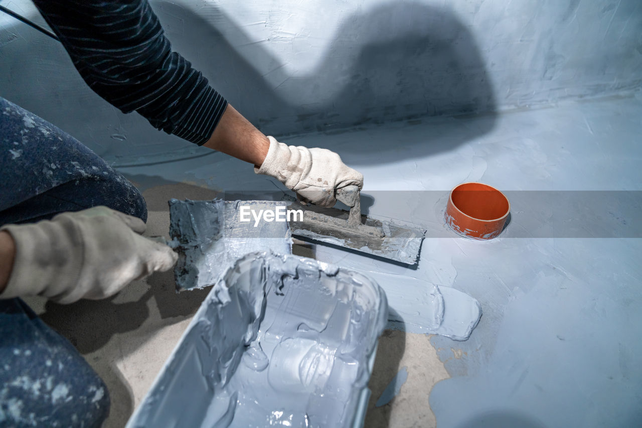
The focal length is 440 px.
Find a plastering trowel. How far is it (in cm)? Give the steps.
Position in the image: (358, 229)
Opposite edges: (289, 207), (420, 246)
Apparent span = √((420 - 289)² + (246 - 207)²) = 137 px
Actual span ≈ 23.4 cm
Distance from the camera = focal length × actual span / apparent span = 440 × 23.4 / 137 = 75.2 cm
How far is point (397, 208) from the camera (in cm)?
86.0
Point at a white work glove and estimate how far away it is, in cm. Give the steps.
Position in the image: (309, 171)
Opposite edges: (266, 157), (361, 188)
Apparent span = √((361 - 266)² + (188 - 157)²) = 100 px
Actual span ≈ 15.8 cm
Distance from the camera = focal length × actual span / apparent span = 440 × 15.8 / 100 = 69.5 cm
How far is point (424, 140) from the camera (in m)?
1.007
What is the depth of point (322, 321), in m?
0.589
